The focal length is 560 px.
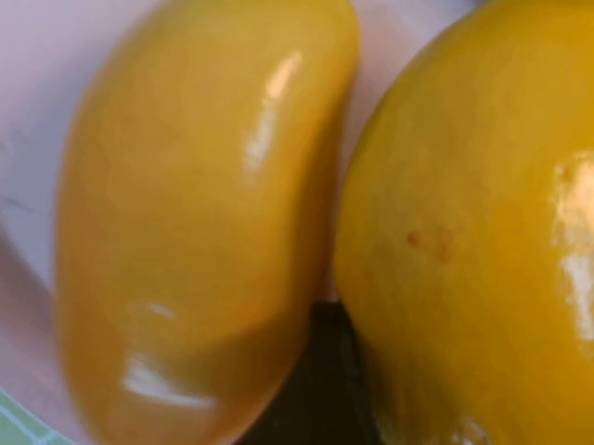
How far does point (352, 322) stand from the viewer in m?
0.10

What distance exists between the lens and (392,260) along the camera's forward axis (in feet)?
0.30

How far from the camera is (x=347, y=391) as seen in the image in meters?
0.08

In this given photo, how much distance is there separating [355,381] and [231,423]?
0.06m

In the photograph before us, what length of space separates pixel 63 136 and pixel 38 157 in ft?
0.03

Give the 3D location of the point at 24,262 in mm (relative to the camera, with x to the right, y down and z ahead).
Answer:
(-82, 10, 172)

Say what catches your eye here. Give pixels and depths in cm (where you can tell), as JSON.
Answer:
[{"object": "plate", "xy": [55, 57], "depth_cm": 15.0}, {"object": "mangoes", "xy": [195, 213]}]

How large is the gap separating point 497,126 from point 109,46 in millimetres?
107

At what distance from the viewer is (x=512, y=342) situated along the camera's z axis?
0.08 metres

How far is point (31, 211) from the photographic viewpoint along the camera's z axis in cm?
16.7

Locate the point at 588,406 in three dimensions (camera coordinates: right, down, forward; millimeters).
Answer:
(40, 24, 76)

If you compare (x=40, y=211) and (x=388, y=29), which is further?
(x=40, y=211)

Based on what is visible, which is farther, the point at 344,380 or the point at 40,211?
the point at 40,211

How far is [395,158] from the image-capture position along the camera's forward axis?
9.1 centimetres

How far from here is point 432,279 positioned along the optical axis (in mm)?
85

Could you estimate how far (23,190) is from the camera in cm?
16.4
